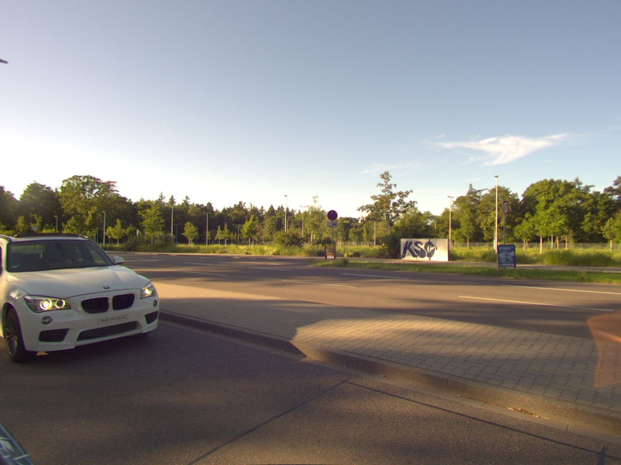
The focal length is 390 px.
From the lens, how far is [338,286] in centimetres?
1183

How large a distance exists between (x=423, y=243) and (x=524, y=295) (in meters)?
15.8

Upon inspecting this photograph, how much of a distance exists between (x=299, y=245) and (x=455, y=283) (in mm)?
22278

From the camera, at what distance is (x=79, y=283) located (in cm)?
522

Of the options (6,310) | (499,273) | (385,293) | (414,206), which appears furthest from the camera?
(414,206)

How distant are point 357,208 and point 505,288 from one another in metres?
18.5

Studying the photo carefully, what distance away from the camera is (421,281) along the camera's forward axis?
44.0 feet

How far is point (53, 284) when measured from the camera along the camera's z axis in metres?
5.05

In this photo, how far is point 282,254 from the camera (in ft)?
110

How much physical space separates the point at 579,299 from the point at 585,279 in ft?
19.3

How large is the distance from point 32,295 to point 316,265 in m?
17.7

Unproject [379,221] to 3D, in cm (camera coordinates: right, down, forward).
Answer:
(514, -78, 2919)

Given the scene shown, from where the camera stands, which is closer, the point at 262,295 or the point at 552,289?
the point at 262,295

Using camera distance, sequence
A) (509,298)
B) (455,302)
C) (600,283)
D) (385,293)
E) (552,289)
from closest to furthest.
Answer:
(455,302) < (509,298) < (385,293) < (552,289) < (600,283)

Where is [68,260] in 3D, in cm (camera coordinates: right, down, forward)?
(-424, 47, 663)

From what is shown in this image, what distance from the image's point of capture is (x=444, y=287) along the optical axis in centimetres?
1147

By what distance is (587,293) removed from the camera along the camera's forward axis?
10.2 metres

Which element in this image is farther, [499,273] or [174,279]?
[499,273]

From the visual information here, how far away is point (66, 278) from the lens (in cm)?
524

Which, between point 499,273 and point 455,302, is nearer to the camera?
point 455,302

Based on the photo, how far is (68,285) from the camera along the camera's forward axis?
506 centimetres

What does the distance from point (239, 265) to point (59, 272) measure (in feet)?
56.3

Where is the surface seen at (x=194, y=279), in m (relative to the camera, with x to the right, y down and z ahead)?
(-4.36, 1.71, 14.43)
